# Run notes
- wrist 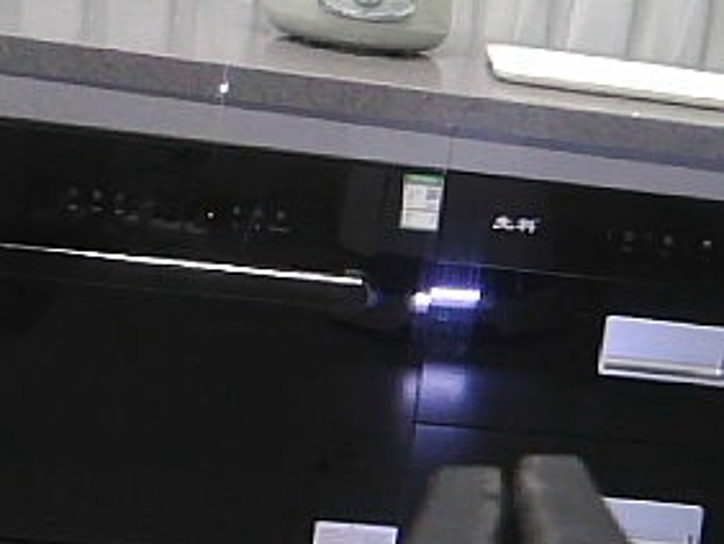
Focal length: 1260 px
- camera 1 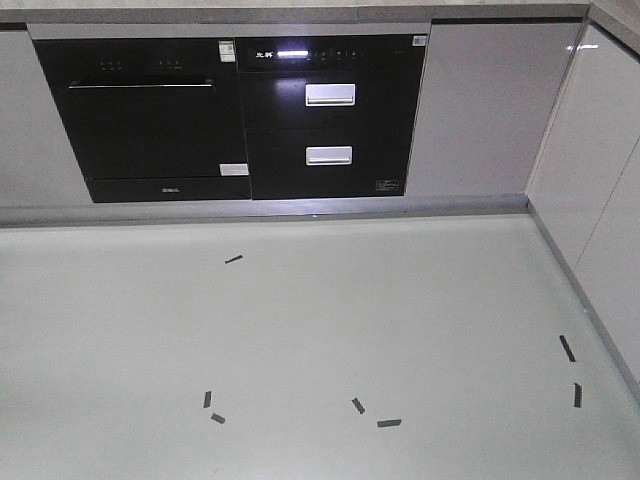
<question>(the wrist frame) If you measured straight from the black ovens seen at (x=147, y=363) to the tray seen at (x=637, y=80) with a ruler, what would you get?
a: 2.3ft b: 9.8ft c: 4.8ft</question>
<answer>a: 2.3ft</answer>
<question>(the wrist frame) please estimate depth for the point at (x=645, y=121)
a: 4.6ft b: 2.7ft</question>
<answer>a: 4.6ft</answer>
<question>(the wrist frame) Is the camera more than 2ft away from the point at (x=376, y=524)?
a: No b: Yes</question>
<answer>b: Yes</answer>
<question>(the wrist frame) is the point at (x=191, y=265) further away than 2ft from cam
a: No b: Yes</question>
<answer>b: Yes</answer>
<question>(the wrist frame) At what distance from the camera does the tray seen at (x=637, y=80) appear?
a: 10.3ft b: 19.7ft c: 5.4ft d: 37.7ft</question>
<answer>c: 5.4ft</answer>
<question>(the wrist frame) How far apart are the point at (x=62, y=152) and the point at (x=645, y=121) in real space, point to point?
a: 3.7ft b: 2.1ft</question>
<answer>b: 2.1ft</answer>
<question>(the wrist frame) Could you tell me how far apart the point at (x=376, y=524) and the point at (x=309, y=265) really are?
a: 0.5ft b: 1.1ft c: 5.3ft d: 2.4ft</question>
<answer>b: 1.1ft</answer>
